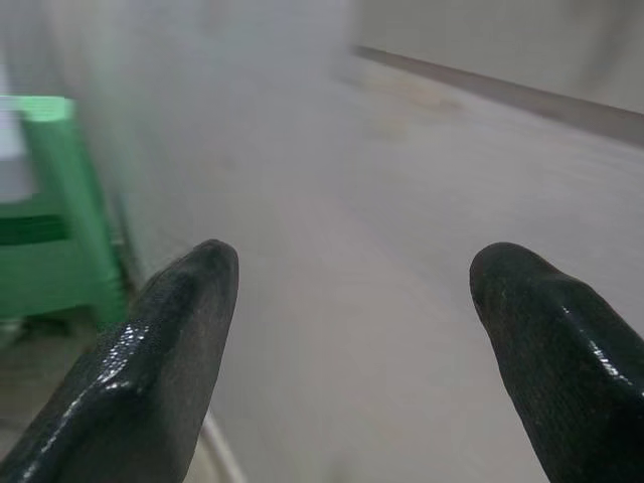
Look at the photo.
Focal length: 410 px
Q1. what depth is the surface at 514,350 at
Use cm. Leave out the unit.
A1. 8.2

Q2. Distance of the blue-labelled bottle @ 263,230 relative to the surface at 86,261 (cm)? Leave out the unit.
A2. not in view

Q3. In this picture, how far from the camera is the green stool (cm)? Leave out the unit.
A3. 90.8

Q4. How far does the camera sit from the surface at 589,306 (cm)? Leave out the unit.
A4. 6.8

